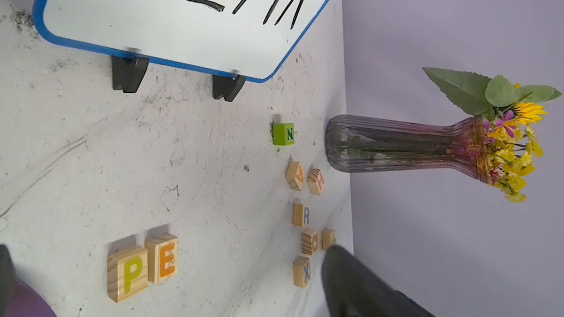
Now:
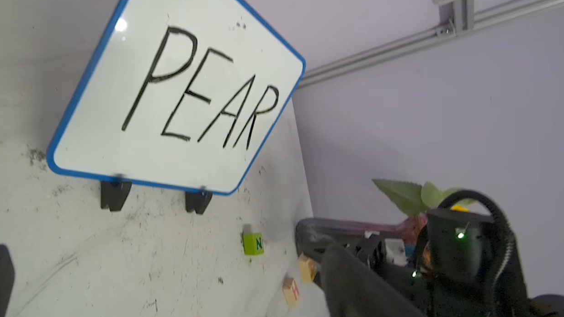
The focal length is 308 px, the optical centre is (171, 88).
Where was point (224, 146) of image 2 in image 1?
[265, 22]
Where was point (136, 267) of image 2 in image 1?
[156, 153]
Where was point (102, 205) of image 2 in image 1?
[114, 86]
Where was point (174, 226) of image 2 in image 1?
[199, 112]
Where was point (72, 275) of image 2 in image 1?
[82, 159]
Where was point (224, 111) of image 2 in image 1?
out of view
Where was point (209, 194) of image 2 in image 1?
[241, 80]
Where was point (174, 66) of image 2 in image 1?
out of view
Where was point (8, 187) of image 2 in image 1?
out of view
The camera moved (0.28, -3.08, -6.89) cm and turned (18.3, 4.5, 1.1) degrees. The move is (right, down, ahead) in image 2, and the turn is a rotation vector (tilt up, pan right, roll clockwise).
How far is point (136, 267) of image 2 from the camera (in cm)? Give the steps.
In image 1: (156, 153)
Lens distortion: small, but non-square pixels can throw off triangulation
Estimated depth ≈ 32.4 cm
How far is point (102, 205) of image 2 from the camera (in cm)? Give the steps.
In image 1: (114, 86)
Lens distortion: small, but non-square pixels can throw off triangulation
Estimated depth ≈ 31.0 cm
